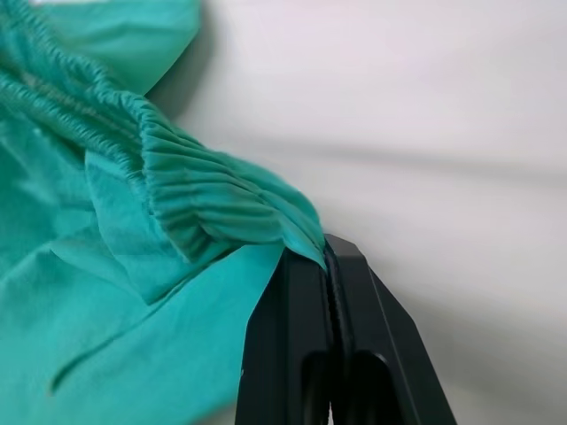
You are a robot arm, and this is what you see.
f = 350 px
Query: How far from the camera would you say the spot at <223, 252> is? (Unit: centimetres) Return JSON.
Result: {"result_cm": 9.9}
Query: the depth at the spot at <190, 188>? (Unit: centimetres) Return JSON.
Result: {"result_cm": 8.5}
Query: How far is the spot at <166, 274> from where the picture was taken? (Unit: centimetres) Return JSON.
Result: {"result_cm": 10.9}
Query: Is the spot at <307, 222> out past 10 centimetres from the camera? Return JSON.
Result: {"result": false}
